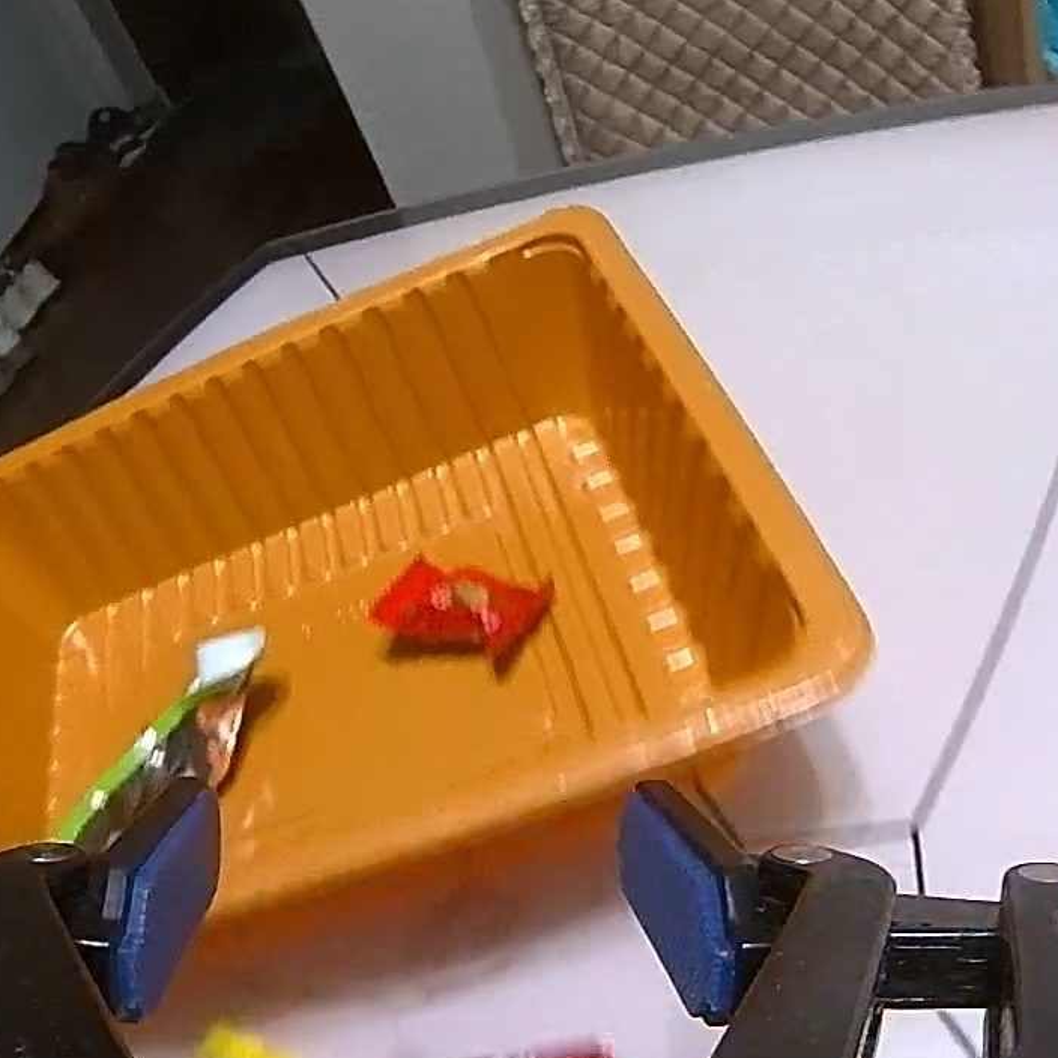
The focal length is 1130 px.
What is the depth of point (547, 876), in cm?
28.6
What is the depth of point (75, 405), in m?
2.09
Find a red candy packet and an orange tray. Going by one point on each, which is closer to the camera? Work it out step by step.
Red candy packet: pixel (468, 609), depth ~ 33.2 cm
Orange tray: pixel (510, 406), depth ~ 39.7 cm
Compare the depths: 33.2 < 39.7
Closer: red candy packet
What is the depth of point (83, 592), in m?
0.42
